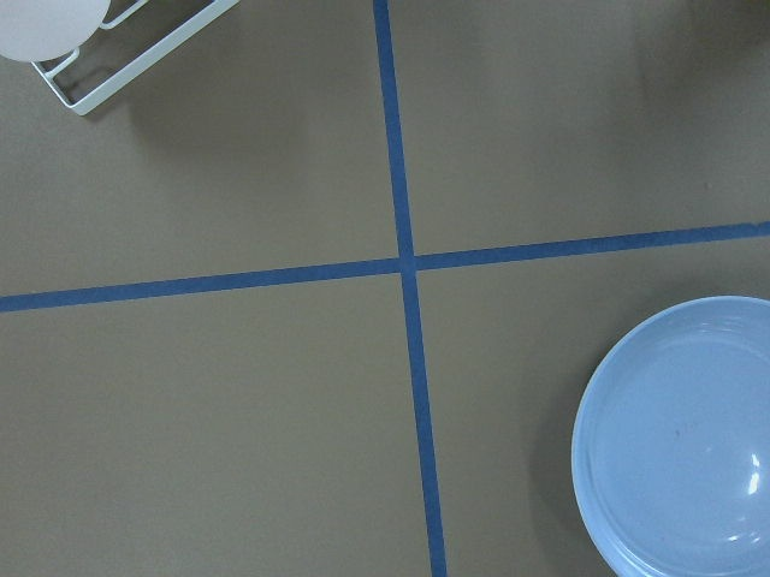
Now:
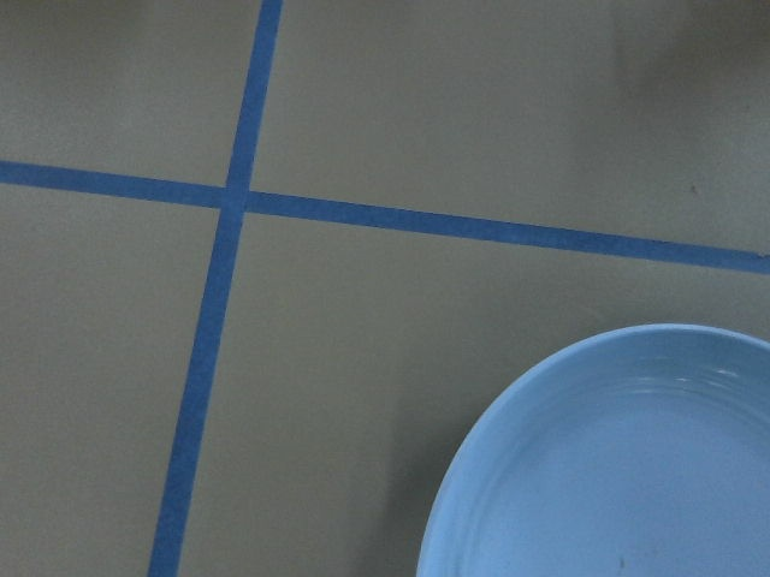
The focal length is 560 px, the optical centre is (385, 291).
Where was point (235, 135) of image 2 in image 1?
[394, 218]
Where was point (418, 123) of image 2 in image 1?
[511, 180]
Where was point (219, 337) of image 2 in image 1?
[422, 353]
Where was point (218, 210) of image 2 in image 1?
[399, 274]
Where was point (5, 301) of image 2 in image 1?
[292, 359]
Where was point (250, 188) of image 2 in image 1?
[415, 254]
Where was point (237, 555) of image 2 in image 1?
[465, 470]
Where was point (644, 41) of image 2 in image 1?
[661, 71]
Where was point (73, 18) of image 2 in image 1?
[261, 156]
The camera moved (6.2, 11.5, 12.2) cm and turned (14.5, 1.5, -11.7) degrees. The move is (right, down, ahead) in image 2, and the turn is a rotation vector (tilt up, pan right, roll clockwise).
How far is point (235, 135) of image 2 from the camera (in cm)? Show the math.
Same point in image 1: (394, 218)
Lens distortion: small
Corrected for the turn = (394, 218) rotated by (-14.5, -1.5, 11.7) degrees = (379, 361)
Disparity in y = 361 − 135 = 226 px
Pixels from centre = 361 − 291 = 70 px
Depth = (focal length × move down − pixels from centre × move ahead) ÷ disparity = (560 × 11.5 − 70 × 12.2) ÷ 226 = (6440 − 854) ÷ 226 = 5586 ÷ 226 = 24.7 cm
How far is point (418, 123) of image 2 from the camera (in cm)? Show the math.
Same point in image 1: (511, 180)
Lens distortion: small
Corrected for the turn = (511, 180) rotated by (-14.5, -1.5, 11.7) degrees = (499, 348)
Disparity in y = 348 − 123 = 225 px
Pixels from centre = 348 − 291 = 57 px
Depth = (focal length × move down − pixels from centre × move ahead) ÷ disparity = (560 × 11.5 − 57 × 12.2) ÷ 225 = (6440 − 695.4) ÷ 225 = 5744.6 ÷ 225 = 25.5 cm
